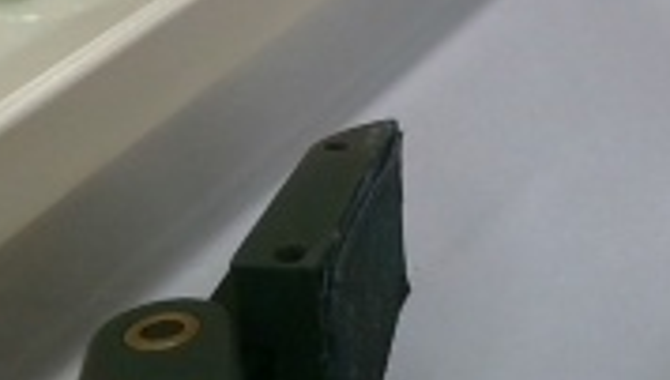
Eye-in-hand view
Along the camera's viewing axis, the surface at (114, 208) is 15.3 cm out.
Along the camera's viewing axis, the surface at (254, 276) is 7.7 cm out.
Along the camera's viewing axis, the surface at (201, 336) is 7.4 cm out.
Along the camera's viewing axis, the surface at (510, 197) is 16.5 cm out.
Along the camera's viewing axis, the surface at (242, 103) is 16.5 cm out.
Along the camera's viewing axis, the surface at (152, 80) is 13.0 cm out.
